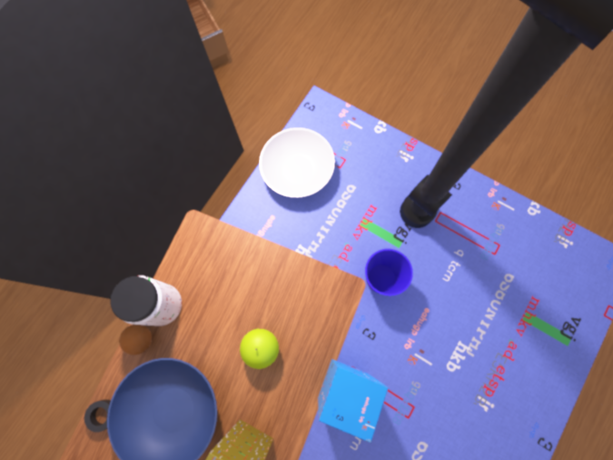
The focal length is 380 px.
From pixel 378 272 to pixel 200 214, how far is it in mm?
390

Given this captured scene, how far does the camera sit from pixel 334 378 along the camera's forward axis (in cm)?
51.5

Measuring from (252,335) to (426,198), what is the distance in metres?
0.390

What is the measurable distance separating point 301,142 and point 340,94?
3.078ft

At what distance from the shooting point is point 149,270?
1396 mm

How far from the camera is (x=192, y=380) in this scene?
2.280ft

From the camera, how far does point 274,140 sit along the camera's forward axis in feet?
2.635

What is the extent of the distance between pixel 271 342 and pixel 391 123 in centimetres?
122.0

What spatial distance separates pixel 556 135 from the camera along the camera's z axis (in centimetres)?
157.8

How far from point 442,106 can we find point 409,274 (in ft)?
3.892

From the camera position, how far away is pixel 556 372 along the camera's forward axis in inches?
27.44

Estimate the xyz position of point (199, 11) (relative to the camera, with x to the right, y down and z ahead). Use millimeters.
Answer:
(-453, -924, 1637)

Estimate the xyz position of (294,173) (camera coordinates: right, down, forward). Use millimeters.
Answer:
(-25, -122, 816)

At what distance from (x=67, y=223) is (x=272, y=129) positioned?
923mm

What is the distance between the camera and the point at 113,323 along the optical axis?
1.409 metres

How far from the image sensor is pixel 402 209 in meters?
0.760

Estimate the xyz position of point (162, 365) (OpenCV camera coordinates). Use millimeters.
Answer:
(-267, 252, 687)

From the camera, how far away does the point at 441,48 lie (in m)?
1.706
